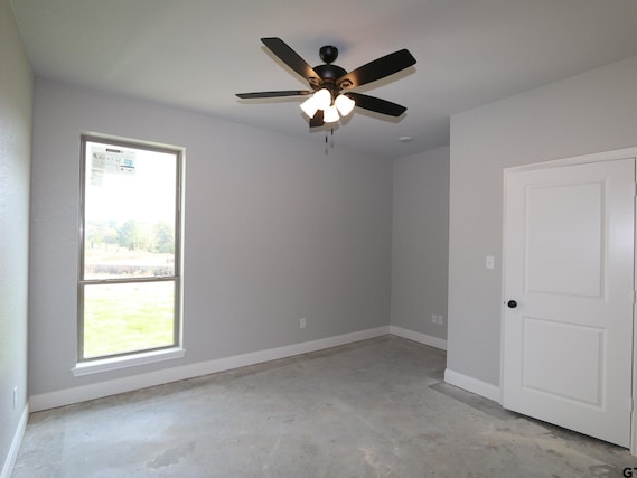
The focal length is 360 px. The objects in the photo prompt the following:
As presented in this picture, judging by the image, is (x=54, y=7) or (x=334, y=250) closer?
(x=54, y=7)

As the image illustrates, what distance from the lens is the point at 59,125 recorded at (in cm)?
304

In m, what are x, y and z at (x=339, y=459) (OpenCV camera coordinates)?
(0.14, 1.46, 2.36)

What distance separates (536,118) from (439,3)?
63.0 inches

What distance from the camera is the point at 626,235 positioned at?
2.51 m

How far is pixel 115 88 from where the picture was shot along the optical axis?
3145 mm

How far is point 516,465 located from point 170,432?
241 centimetres

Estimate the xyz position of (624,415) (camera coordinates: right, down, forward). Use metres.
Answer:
(2.15, 1.25, 2.50)

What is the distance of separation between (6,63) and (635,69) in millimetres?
4008

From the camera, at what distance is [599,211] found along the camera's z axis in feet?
8.68

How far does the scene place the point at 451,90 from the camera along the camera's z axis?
3041 millimetres

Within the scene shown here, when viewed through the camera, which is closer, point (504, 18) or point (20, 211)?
point (504, 18)

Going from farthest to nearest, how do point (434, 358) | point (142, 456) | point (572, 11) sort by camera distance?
point (434, 358) → point (142, 456) → point (572, 11)

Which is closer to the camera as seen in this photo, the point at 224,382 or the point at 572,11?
the point at 572,11

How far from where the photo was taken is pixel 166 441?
8.32 ft

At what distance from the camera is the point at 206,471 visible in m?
2.22

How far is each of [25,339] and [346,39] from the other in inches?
128

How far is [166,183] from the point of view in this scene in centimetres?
371

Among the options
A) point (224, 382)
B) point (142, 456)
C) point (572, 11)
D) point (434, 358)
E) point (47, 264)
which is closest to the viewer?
point (572, 11)

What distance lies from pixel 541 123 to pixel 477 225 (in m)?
1.01

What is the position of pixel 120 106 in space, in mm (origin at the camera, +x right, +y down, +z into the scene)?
(-1835, -1224, 3311)

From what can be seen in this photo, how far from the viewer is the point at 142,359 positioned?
3.44 m

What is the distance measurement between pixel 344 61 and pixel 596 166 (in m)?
2.04
